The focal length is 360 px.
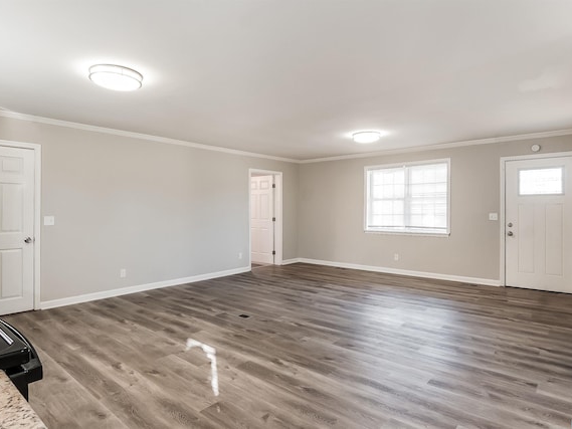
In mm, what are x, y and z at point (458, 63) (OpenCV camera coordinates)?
(1398, -1221, 2944)

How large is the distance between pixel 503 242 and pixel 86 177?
6.47 m

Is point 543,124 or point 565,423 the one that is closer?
point 565,423

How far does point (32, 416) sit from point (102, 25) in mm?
2392

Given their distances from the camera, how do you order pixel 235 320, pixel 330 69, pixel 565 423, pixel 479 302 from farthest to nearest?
1. pixel 479 302
2. pixel 235 320
3. pixel 330 69
4. pixel 565 423

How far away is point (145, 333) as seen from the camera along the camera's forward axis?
12.1 ft

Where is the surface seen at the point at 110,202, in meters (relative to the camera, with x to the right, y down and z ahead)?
(-2.57, -0.18, 5.15)

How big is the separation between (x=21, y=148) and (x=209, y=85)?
9.09 feet

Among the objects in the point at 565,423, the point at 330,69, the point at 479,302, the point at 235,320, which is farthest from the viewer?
the point at 479,302

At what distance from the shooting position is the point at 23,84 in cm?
332

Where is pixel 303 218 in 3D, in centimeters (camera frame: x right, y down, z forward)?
(40, 10, 847)

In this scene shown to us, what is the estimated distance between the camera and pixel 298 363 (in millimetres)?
3014

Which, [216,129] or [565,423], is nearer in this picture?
[565,423]

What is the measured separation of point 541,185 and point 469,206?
1.03 m

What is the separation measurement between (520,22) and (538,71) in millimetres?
1056

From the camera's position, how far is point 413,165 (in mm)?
6838

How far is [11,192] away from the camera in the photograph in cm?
430

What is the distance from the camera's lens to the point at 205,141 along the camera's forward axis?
6.09m

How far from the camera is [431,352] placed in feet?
10.7

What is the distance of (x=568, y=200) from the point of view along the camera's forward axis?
5438mm

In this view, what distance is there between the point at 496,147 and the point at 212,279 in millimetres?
5316

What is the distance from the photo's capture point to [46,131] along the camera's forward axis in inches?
180

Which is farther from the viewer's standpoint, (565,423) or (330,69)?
(330,69)
